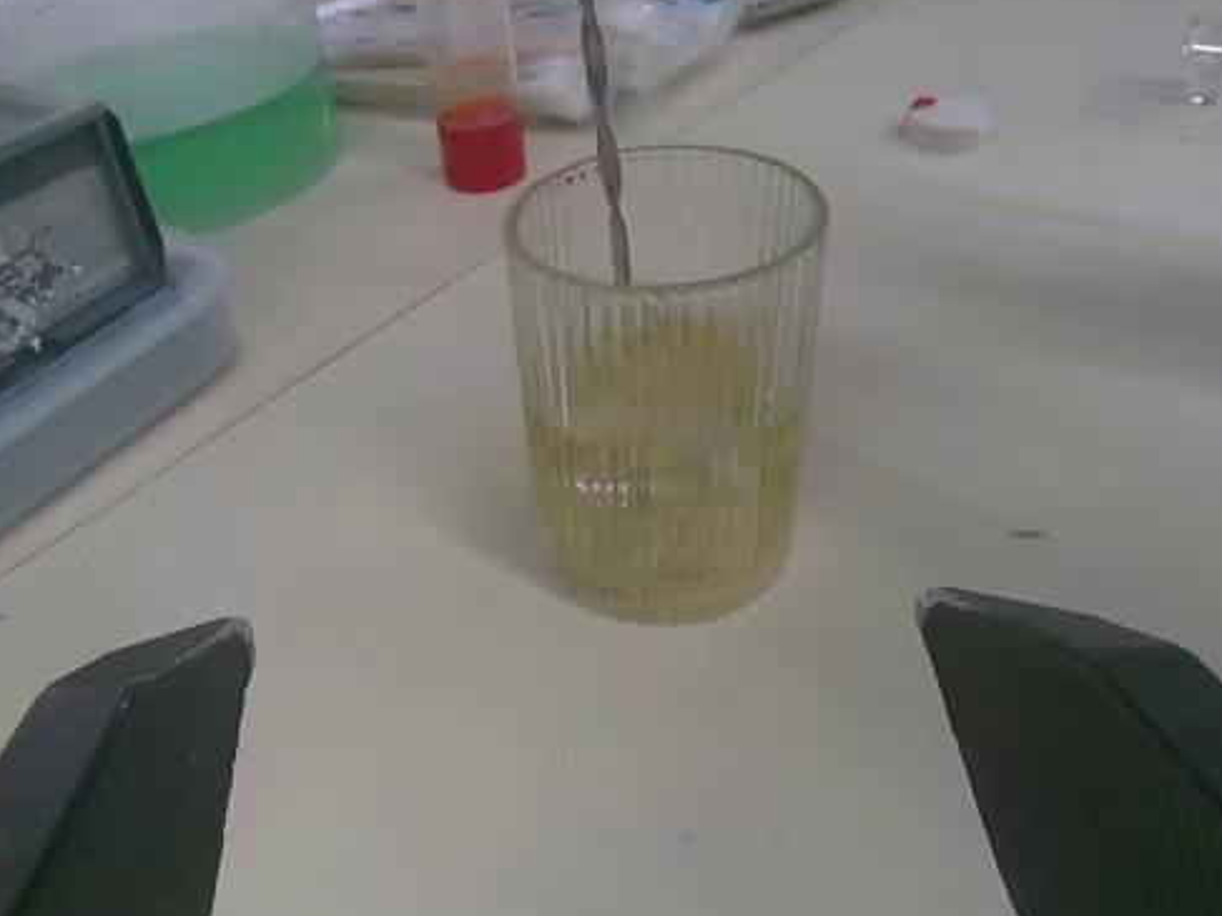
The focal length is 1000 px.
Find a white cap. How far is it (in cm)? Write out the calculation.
Pixel: (939, 121)
Edge pixels: (904, 124), (999, 124)
Size in the image = 999 − 904 = 95 px
Real size ≈ 3.8 cm
Distance = focal length × real size ÷ size in the image = 1000 × 3.8 ÷ 95 = 40.0 cm
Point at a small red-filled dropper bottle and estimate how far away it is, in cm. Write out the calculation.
Pixel: (465, 26)
Edge pixels: (430, 71), (513, 63)
Size in the image = √((513 − 430)² + (71 − 63)²) = 83 px
Real size ≈ 3.5 cm
Distance = focal length × real size ÷ size in the image = 1000 × 3.5 ÷ 83 = 42.2 cm
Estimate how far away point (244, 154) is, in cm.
43.1
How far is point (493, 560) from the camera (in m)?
0.275
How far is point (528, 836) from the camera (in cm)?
21.1
